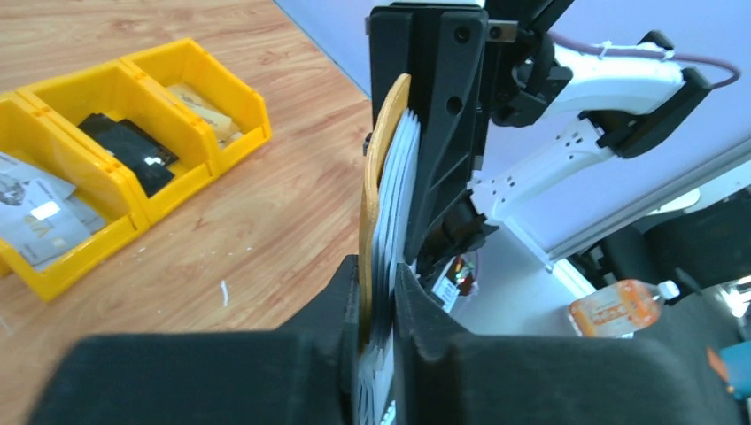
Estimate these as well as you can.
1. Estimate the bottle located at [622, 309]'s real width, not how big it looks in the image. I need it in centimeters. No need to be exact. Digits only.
10
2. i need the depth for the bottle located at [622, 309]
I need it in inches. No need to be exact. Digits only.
29
